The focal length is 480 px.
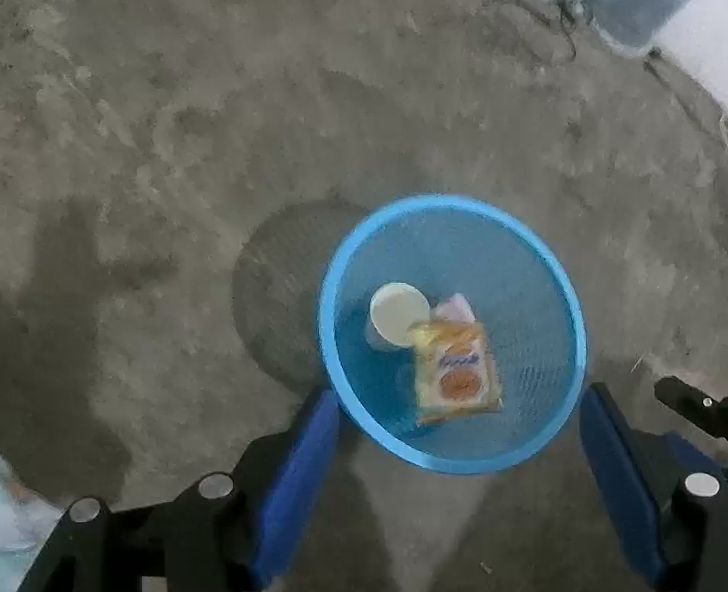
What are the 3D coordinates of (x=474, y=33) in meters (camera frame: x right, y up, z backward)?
(0.205, 0.537, -0.854)

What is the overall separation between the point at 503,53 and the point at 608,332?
1.945 ft

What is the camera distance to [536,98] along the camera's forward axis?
0.832 m

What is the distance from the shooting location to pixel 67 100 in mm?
600

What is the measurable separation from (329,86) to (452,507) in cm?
64.6

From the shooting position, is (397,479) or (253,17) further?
(253,17)

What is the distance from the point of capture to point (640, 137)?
0.891m

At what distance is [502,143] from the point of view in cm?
76.8

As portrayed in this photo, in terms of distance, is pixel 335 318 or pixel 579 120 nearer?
pixel 335 318

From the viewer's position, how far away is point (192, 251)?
585 millimetres

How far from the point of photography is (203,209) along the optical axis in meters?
0.606

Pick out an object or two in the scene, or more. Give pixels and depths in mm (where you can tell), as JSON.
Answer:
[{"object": "blue mesh basket", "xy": [332, 279]}, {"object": "snack packet", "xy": [456, 379]}, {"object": "cup", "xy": [396, 315]}, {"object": "concrete floor", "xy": [150, 108], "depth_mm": 630}]

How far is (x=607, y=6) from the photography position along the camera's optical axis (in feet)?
3.106

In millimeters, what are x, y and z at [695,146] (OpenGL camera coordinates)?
(824, 383, -952)

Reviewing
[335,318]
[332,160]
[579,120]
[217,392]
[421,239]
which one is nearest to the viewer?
[335,318]

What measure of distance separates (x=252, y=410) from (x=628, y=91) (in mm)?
1055

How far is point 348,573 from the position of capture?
50.5 centimetres

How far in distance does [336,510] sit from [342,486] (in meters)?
0.031
